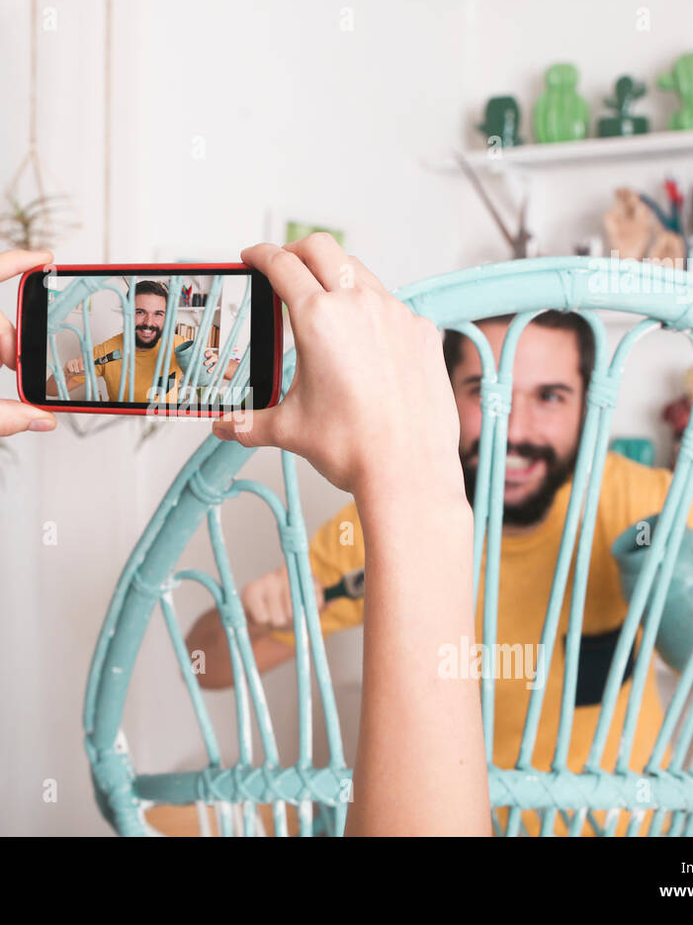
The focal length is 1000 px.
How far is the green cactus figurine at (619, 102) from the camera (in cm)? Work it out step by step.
Opposite edges: (623, 75), (623, 136)
Physical size ≈ 13.3 cm
Size in pixels = 136 - 75 = 61 px
Distance from the camera = focal length × physical size / size in pixels = 1000 × 13.3 / 61 = 218.0 cm
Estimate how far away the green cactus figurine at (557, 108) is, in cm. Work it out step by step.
Opposite edges: (560, 63), (560, 142)
Physical size ≈ 17.8 cm
Size in pixels = 142 - 63 = 79 px
Distance from the camera = focal length × physical size / size in pixels = 1000 × 17.8 / 79 = 225.3 cm
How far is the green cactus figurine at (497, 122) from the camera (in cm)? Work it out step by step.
Opposite edges: (500, 95), (500, 148)
Physical size ≈ 12.2 cm
Size in pixels = 148 - 95 = 53 px
Distance from the camera = focal length × physical size / size in pixels = 1000 × 12.2 / 53 = 230.2 cm
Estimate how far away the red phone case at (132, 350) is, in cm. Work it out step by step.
Opposite edges: (15, 340), (282, 340)
Physical size ≈ 15.8 cm
Size in pixels = 282 - 15 = 267 px
Distance from the camera = focal length × physical size / size in pixels = 1000 × 15.8 / 267 = 59.2 cm
